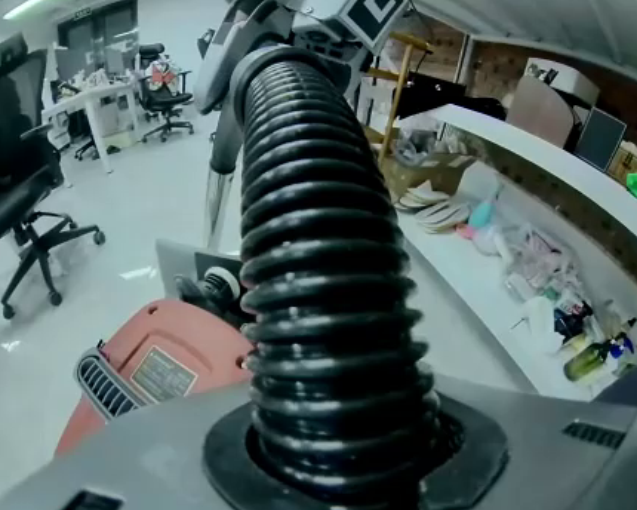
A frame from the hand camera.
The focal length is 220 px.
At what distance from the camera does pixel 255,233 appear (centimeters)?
6.4 centimeters
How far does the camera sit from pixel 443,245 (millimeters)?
701 millimeters
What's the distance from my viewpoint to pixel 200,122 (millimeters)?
2887 millimeters
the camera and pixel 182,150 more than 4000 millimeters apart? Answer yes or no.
no
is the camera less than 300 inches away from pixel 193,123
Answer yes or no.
yes
